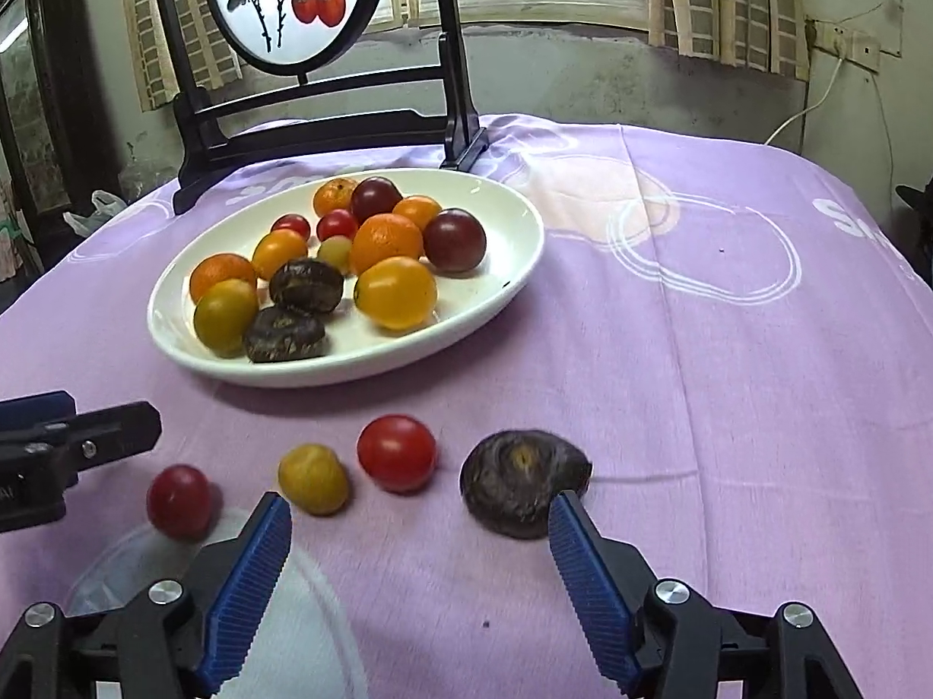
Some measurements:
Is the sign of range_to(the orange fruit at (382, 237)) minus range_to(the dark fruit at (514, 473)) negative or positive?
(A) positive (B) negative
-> (A)
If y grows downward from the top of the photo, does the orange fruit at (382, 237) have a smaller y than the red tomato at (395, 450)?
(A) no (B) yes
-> (B)
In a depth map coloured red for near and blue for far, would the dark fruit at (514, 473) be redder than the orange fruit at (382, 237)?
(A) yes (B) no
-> (A)
